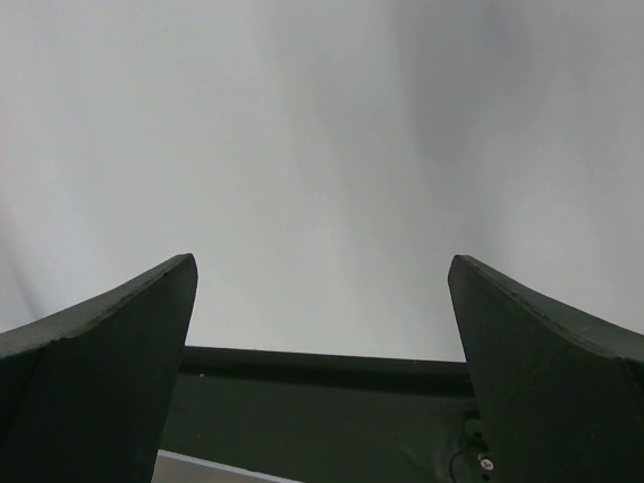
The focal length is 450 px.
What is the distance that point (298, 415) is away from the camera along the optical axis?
1.415 feet

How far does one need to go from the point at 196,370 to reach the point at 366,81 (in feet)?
1.203

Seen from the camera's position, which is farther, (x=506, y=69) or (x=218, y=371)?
(x=218, y=371)

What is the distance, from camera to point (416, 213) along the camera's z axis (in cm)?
32.8

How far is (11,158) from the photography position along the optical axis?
1.787 ft

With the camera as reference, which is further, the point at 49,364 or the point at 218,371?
the point at 218,371

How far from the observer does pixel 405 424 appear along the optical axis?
376mm

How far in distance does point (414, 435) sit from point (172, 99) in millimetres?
376

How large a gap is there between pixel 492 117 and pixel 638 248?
12.7 centimetres

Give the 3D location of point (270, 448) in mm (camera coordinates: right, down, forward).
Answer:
(-56, 224, 464)

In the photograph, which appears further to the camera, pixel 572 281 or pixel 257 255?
pixel 257 255

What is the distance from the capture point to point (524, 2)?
0.255 m

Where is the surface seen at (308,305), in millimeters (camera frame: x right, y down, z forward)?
(-12, 58, 400)

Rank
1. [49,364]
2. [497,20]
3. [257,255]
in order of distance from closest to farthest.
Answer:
[49,364] < [497,20] < [257,255]

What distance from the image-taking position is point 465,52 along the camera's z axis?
278 mm

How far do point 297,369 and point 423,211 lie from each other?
0.676 feet

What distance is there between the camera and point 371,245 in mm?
353

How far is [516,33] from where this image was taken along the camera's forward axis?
0.262m

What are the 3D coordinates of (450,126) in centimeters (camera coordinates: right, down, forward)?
(9.1, -8.2, 29.7)

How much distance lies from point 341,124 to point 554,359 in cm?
27.5

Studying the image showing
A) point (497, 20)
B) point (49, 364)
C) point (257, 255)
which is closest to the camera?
point (49, 364)

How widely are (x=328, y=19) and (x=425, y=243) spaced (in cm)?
18.3

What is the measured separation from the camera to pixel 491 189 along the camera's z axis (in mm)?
299
